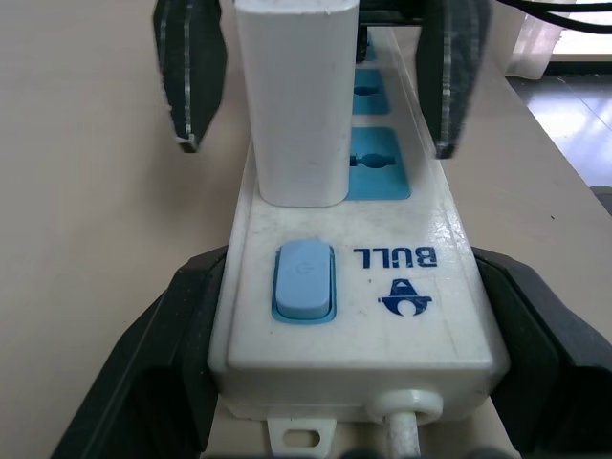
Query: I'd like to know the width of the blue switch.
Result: 0.012 m
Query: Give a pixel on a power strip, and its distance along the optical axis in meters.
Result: (421, 316), 0.076 m
